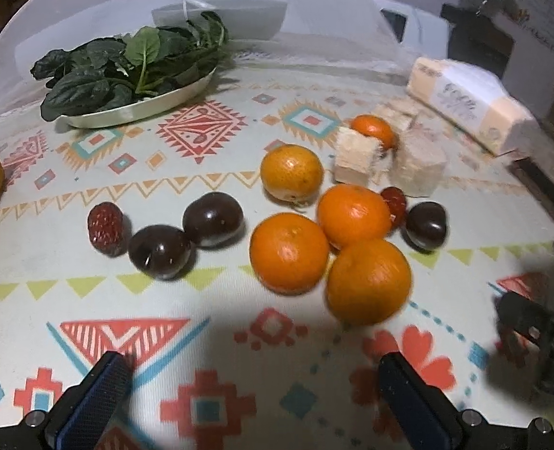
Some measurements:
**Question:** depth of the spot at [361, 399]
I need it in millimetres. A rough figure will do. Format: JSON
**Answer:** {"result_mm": 102}

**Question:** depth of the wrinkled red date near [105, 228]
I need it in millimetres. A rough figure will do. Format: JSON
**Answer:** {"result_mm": 130}

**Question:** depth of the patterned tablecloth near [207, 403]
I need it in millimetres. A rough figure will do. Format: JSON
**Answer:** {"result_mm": 97}

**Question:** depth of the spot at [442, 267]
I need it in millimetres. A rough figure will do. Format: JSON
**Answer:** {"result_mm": 152}

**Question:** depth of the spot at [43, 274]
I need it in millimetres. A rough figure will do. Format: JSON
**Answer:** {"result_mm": 126}

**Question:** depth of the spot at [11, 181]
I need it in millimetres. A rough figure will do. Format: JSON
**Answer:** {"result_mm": 181}

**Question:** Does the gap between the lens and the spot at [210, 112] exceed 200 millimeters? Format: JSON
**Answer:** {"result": true}

